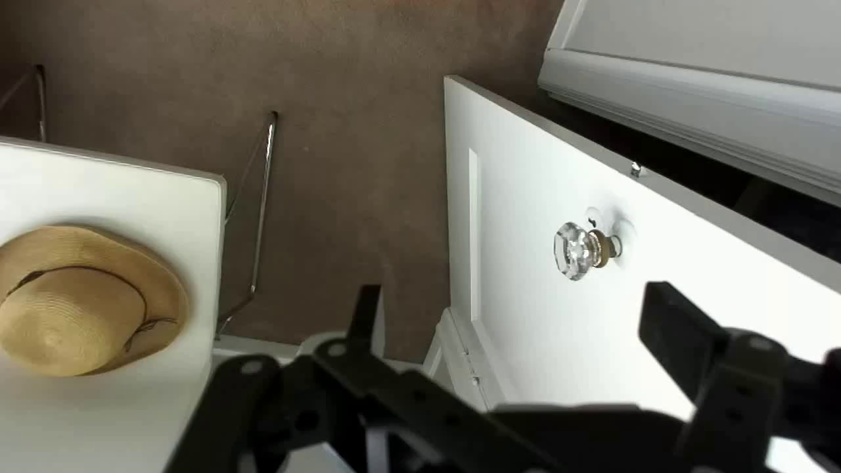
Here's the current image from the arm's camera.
(1) Identify the straw hat and give its position relative to the camera as x, y, z in centimeters, using the axes x right, y down, z forward.
Solution: (-50.5, 10.9, 74.2)
(2) Compute the position of the knob relative to the camera in centimeters. Axis convention: x right, y down, z forward.
Solution: (15.0, 0.9, 44.5)
